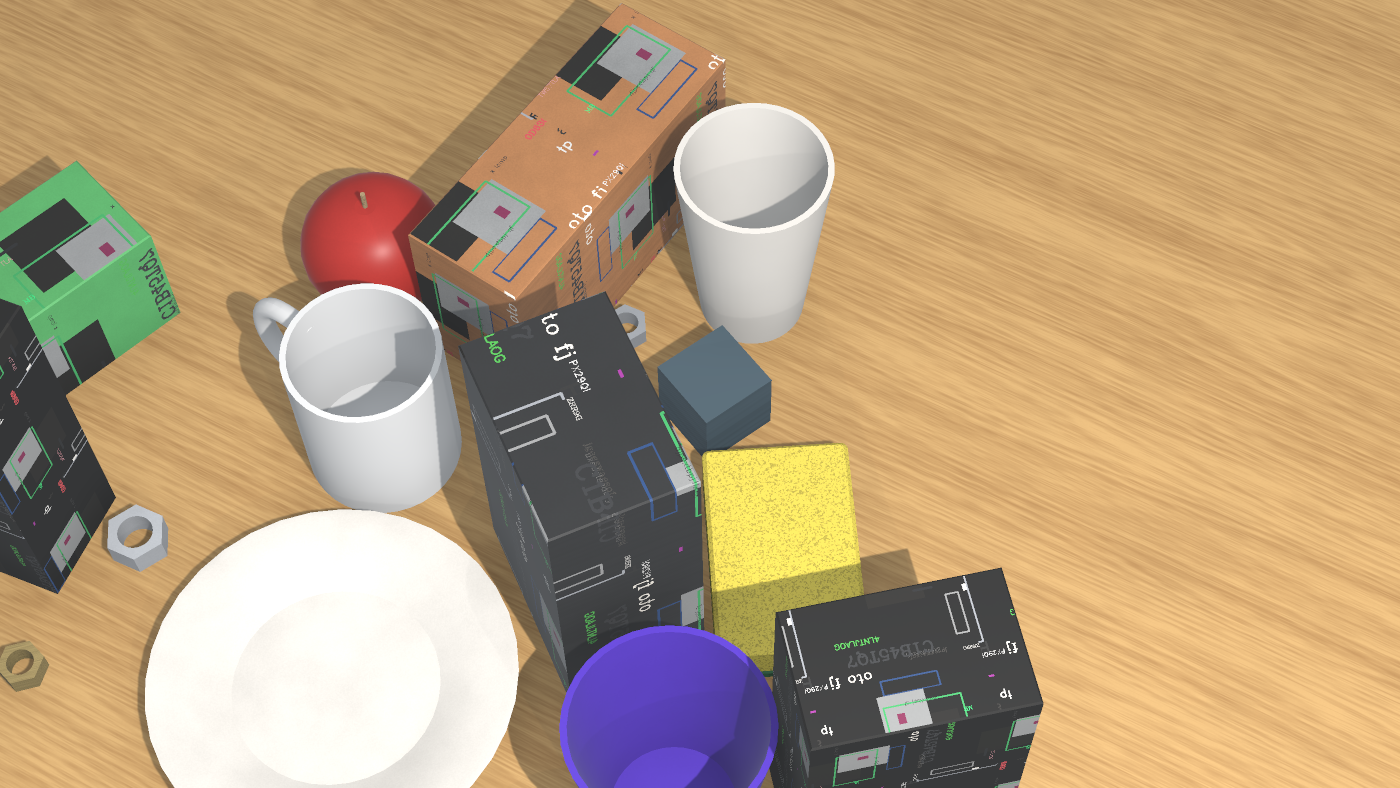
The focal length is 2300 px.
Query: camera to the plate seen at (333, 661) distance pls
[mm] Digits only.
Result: 1071
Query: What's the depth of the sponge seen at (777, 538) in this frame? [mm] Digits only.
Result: 1073
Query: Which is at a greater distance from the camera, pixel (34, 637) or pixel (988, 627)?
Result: pixel (34, 637)
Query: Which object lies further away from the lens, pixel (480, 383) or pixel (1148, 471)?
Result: pixel (1148, 471)
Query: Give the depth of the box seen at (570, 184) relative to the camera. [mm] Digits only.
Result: 1091
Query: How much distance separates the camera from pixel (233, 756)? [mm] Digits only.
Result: 1044
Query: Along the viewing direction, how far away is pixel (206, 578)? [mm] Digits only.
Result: 1080
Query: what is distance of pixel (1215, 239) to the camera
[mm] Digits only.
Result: 1189
